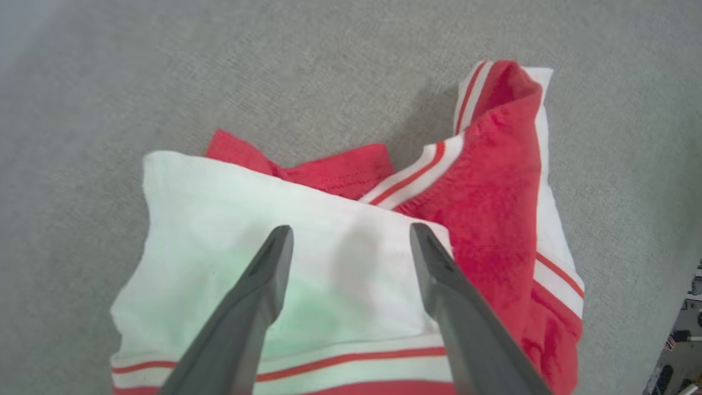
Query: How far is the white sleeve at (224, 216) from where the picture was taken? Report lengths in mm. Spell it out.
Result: One hundred twenty-five millimetres.
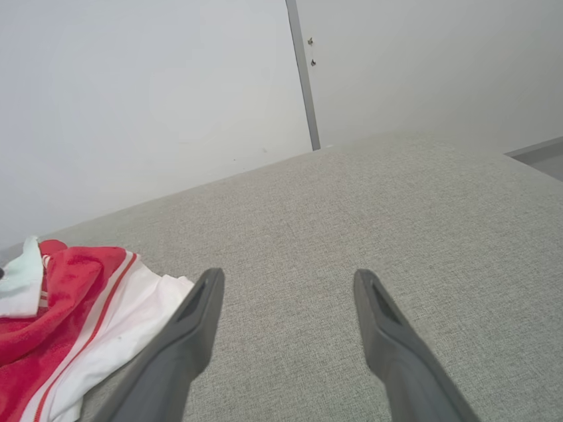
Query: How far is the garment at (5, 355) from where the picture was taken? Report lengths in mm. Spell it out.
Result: Two hundred twelve millimetres.
